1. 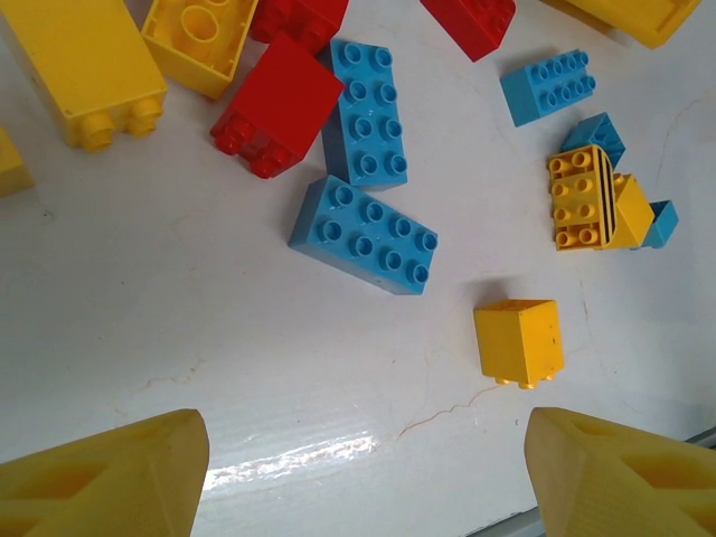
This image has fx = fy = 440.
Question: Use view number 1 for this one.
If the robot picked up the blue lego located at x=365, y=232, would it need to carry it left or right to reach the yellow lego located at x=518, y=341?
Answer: right

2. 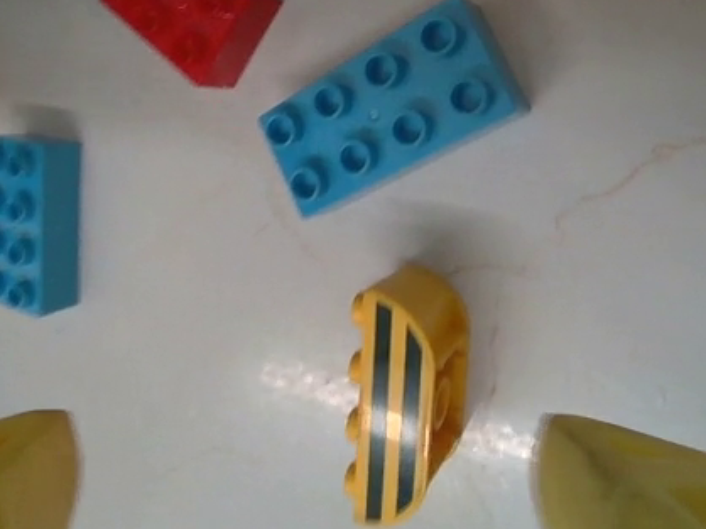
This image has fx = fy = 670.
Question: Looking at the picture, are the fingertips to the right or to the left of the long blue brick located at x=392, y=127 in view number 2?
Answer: left

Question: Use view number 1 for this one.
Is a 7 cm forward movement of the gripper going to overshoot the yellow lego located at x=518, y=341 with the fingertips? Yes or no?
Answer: no

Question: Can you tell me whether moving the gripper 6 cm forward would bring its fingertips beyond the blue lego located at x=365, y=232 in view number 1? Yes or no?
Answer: no

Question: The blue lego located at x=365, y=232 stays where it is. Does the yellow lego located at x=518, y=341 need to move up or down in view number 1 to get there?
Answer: up

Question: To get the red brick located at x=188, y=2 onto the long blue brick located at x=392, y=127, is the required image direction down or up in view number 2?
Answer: down

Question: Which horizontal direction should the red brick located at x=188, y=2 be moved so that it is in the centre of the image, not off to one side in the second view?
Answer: right

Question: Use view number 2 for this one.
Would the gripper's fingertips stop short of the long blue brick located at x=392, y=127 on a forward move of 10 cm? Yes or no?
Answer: no

